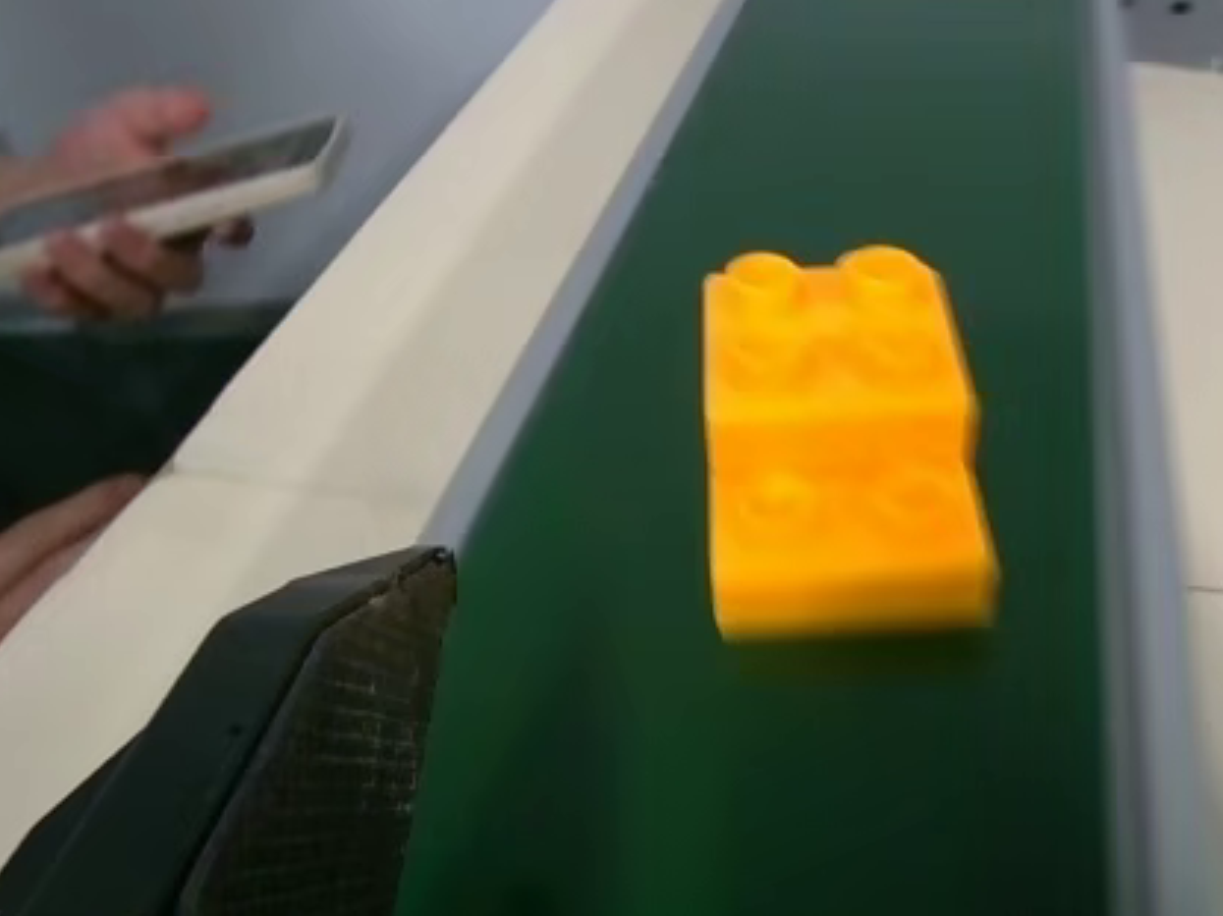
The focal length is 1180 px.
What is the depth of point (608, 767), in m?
0.120
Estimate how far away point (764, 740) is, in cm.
12.3
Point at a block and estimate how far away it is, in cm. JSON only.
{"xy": [835, 360], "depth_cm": 14.0}
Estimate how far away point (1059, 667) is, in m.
0.128
